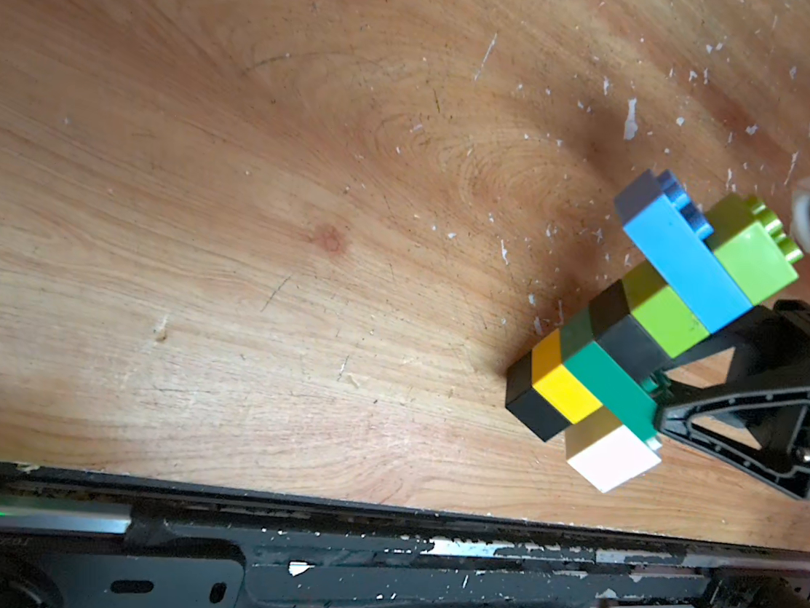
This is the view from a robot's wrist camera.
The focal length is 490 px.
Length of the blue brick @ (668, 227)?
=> About 7.1 cm
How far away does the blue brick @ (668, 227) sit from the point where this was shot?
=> About 18.9 cm
